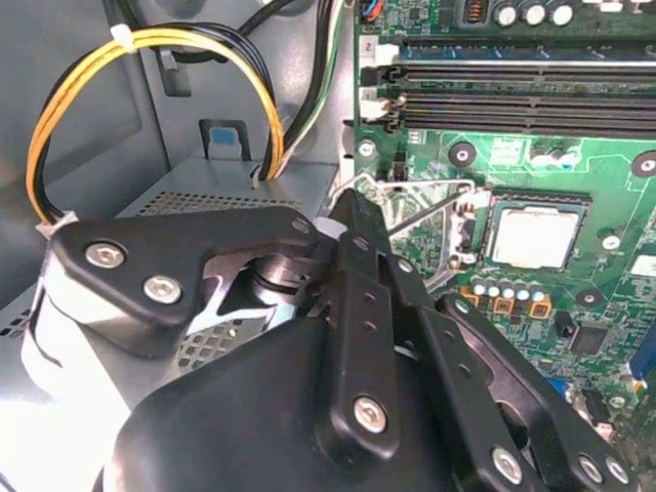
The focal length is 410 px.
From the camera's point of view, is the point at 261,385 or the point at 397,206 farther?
the point at 397,206

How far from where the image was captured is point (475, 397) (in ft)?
0.265

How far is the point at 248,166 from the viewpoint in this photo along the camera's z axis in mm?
213

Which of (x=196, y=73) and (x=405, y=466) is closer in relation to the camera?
(x=405, y=466)

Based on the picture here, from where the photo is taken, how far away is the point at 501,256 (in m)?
0.200

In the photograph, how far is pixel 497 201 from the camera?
187 millimetres

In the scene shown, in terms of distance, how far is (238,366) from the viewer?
0.234 ft

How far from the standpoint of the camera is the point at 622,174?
173 mm

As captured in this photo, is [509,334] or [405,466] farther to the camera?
[509,334]

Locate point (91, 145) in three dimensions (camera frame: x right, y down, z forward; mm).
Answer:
(-103, -43, 176)

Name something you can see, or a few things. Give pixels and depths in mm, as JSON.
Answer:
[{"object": "cpu", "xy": [531, 237], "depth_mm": 190}, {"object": "motherboard", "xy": [605, 173], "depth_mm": 174}]

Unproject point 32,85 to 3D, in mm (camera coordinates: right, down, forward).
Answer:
(-107, -57, 146)

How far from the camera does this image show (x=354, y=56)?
16.9 centimetres

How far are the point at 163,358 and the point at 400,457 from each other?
45 mm

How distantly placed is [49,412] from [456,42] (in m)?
0.175

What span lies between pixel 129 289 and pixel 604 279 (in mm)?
220

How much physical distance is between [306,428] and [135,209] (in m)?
0.145

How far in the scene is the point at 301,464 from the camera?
0.061 m
